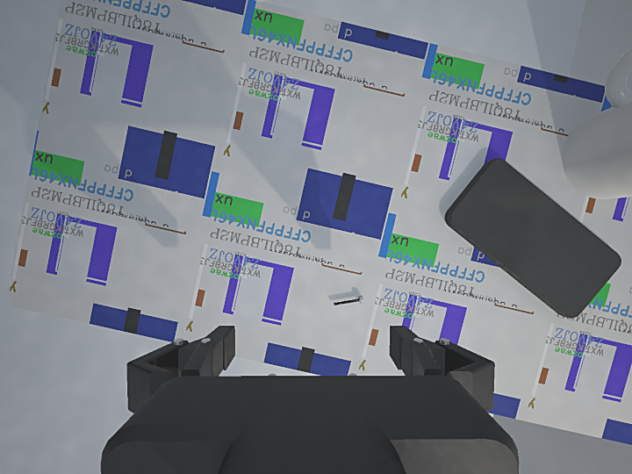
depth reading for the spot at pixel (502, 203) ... 19.6 centimeters
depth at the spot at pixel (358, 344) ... 20.9 centimeters
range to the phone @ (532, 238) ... 19.7 centimeters
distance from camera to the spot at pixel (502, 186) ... 19.5 centimeters
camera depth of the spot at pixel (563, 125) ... 20.2 centimeters
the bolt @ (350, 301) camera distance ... 20.2 centimeters
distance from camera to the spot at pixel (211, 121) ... 20.0 centimeters
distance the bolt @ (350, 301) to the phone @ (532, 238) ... 16.3 centimeters
